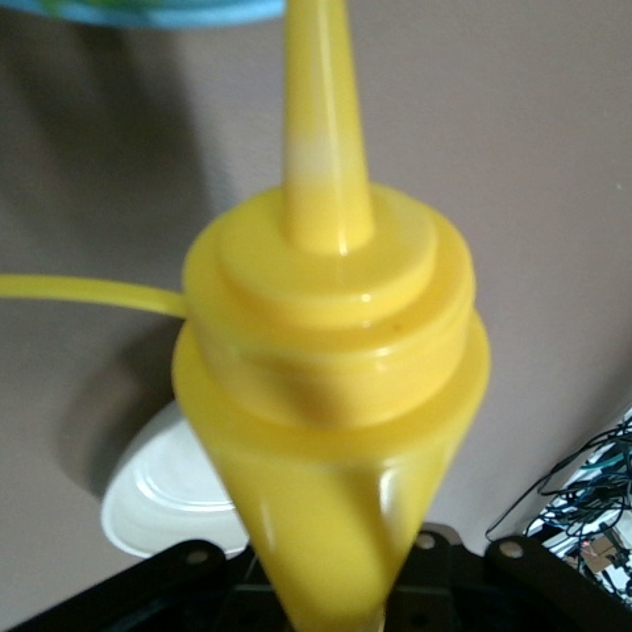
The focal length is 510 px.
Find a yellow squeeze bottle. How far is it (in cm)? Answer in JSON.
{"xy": [331, 369], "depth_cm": 7.0}
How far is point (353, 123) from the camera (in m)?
0.070
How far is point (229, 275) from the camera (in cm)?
7.4
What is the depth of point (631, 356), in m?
0.509
